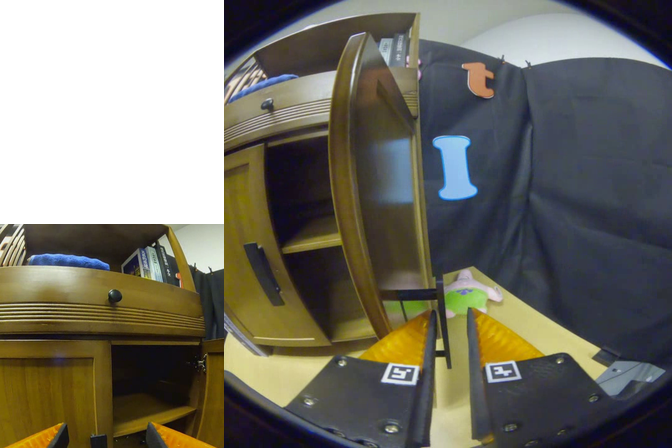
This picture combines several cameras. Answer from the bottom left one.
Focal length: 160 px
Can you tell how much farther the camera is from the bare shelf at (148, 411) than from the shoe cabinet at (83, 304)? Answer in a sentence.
The depth of the bare shelf at (148, 411) exceeds that of the shoe cabinet at (83, 304) by 10.4 centimetres.
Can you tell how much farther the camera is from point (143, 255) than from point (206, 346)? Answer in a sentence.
The depth of point (143, 255) exceeds that of point (206, 346) by 17.2 centimetres.
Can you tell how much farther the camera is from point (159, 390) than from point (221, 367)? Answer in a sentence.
The depth of point (159, 390) exceeds that of point (221, 367) by 20.1 centimetres.
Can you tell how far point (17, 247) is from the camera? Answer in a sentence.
The camera sees point (17, 247) at a depth of 45.4 centimetres.
